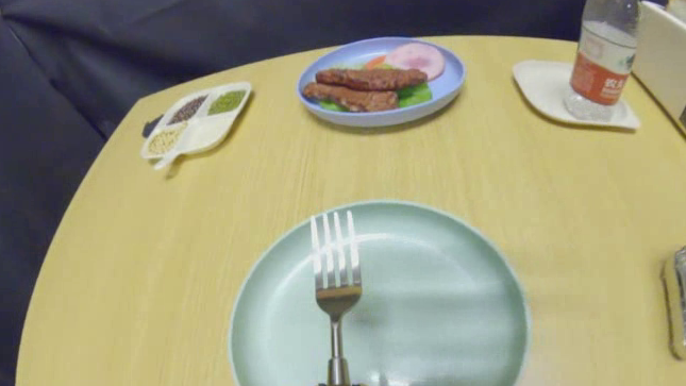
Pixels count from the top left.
Question: Depth reading at pixel 559,161?
Answer: 29.8 cm

Question: Say the depth of the plate at 441,319.
Answer: 21.9 cm

Question: Is it pixel 156,354 or pixel 239,212 that's closer to the camera?
Answer: pixel 156,354

Question: Tell me how much more distant pixel 183,311 is than pixel 491,384.
Answer: 10.1 cm

Question: 40 cm: is pixel 123,330 farther than that from the camera? Yes or no?
Answer: no

Question: Give me the range from the camera to pixel 517,175.
Answer: 29.7 cm

